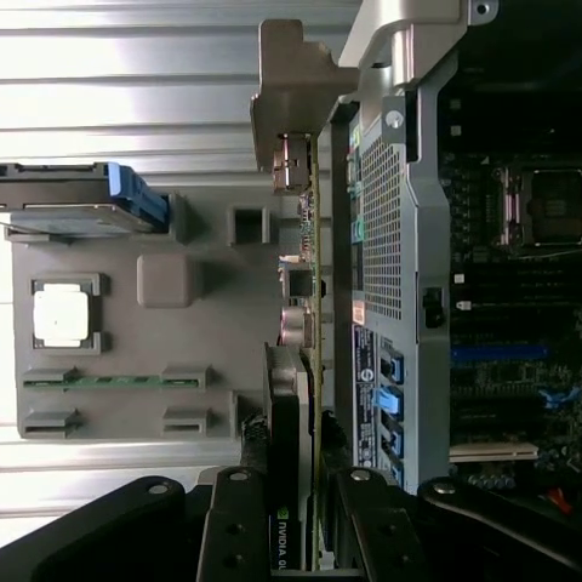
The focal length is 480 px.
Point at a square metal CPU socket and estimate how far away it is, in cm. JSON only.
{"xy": [554, 199], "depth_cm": 38.1}
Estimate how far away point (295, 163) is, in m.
0.144
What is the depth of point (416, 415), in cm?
23.6
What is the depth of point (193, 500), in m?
0.105
